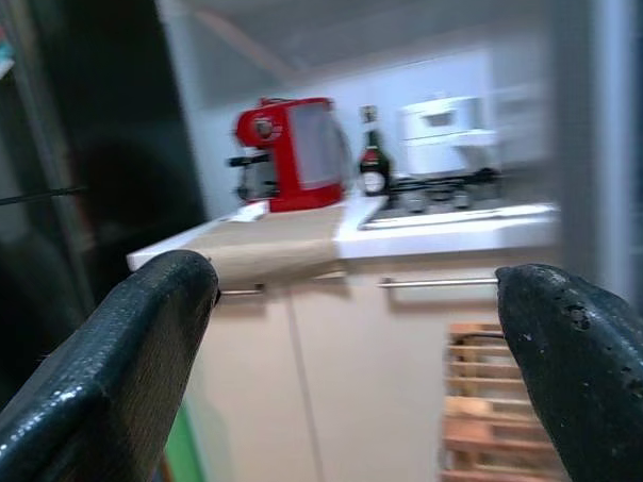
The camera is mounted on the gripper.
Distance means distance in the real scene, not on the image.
The distance of pixel (26, 148) from pixel (442, 93) is about 91.7 cm.
Pixel (419, 181) and pixel (492, 179) are 16.0 cm apart.
Looking through the camera, pixel (26, 148) is about 86.3 cm away.
Pixel (588, 187) lies at roughly 22.7 cm from the camera.
The vector from pixel (588, 187) to pixel (423, 122) has a length of 78.2 cm.
